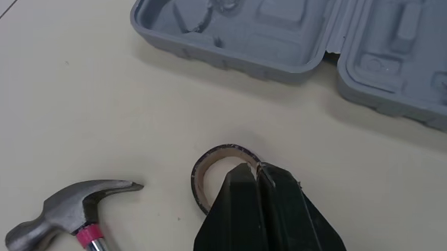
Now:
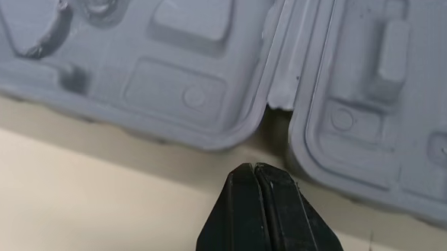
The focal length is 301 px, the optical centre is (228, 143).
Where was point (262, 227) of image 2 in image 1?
on the gripper
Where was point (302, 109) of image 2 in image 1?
moved
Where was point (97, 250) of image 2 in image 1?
[339, 144]
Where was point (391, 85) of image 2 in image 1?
moved
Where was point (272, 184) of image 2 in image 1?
on the gripper
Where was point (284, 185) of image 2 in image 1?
on the gripper
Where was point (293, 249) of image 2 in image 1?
on the gripper
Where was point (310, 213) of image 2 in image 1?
on the gripper
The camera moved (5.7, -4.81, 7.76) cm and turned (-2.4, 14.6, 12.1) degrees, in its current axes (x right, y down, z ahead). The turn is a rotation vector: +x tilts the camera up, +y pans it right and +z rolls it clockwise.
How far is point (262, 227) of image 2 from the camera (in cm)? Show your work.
In image 1: it moves with the camera, so can't triangulate
Estimated depth: about 6.4 cm
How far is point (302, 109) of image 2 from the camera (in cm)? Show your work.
In image 1: it moved, so can't triangulate
Estimated depth: about 8.4 cm
